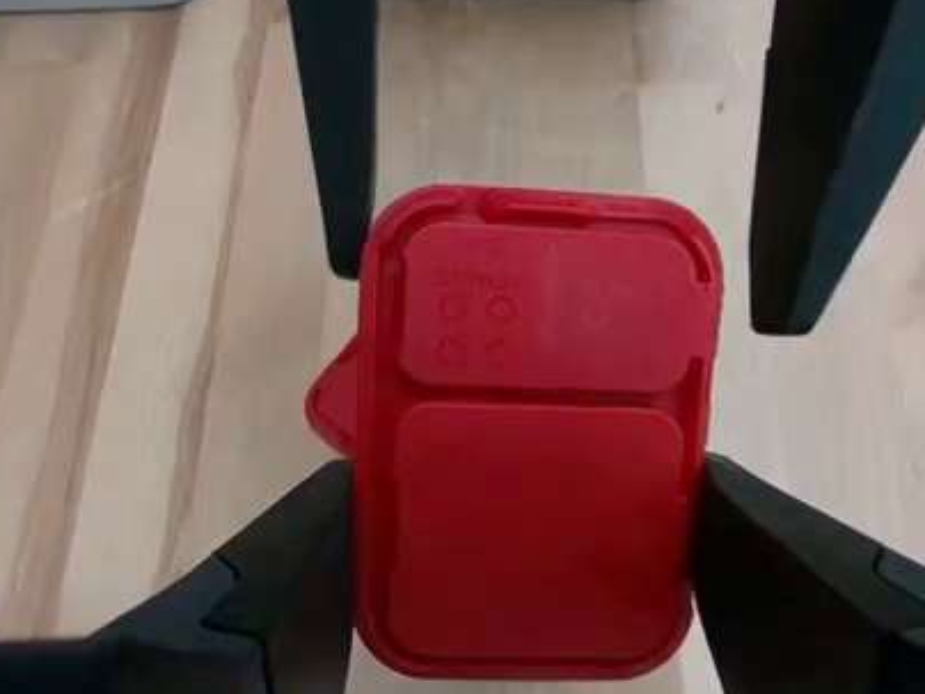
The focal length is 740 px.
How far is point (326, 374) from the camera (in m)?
0.223
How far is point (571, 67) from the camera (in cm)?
35.9
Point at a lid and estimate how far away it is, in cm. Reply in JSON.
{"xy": [541, 534], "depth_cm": 9.5}
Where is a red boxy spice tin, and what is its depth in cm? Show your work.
Pixel: (532, 466)
Endpoints: (491, 678), (524, 189)
Size in the image = √((524 - 491)² + (678 - 189)²) = 490 px
Real size ≈ 6.4 cm
Depth = focal length × real size / size in the image = 740 × 6.4 / 490 = 9.7 cm
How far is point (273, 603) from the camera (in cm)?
6.7
